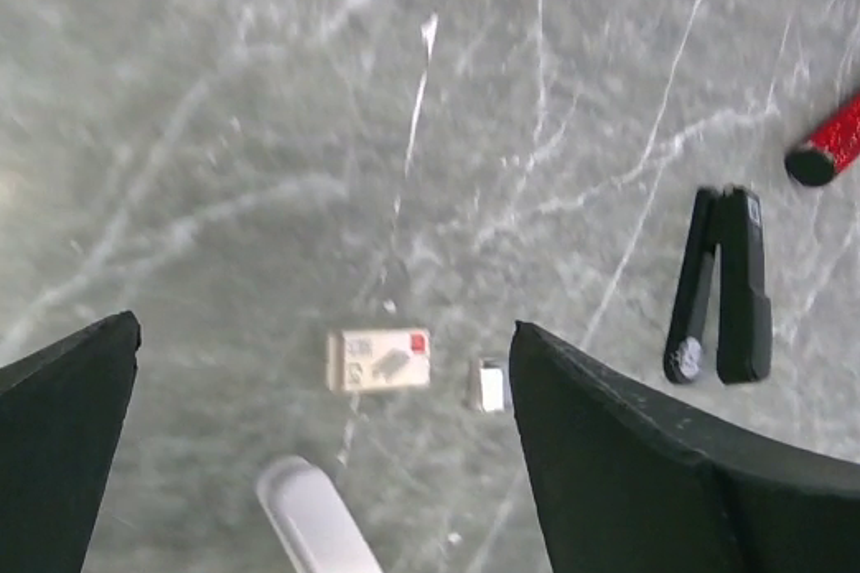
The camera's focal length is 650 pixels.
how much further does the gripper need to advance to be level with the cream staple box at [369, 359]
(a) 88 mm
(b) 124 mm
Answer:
a
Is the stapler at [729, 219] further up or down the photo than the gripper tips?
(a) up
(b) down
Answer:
a
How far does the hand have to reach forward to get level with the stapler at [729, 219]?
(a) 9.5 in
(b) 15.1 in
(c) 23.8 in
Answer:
a
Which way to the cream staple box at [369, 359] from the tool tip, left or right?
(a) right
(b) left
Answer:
a
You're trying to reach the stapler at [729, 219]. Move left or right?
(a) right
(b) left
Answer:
a
